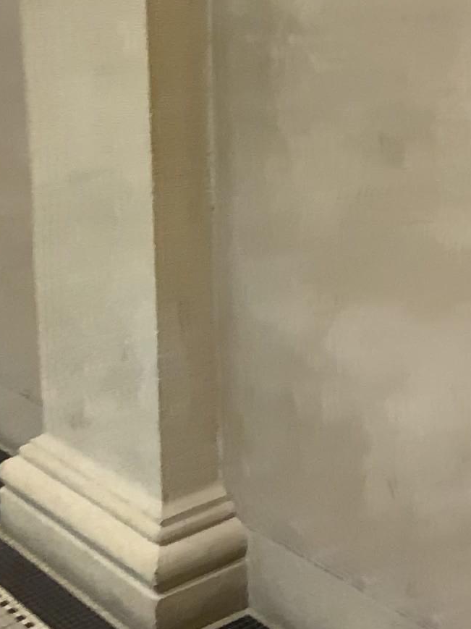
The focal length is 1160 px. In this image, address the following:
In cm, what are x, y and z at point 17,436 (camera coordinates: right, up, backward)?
(-68, -37, -363)

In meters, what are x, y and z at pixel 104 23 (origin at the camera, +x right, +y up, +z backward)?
(-0.29, 0.65, -2.53)

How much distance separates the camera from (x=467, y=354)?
2175 mm

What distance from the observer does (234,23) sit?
2468mm

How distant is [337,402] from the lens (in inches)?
97.6

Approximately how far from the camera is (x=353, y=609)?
2580 mm

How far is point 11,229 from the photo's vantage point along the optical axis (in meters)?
3.41

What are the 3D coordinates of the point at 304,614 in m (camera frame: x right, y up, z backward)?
(0.15, -0.67, -2.71)

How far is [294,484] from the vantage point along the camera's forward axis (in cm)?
265

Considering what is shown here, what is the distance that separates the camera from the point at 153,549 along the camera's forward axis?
2.73 metres

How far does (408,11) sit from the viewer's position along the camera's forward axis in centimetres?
210

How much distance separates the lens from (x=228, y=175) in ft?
8.50

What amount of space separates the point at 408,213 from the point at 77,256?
3.14 feet
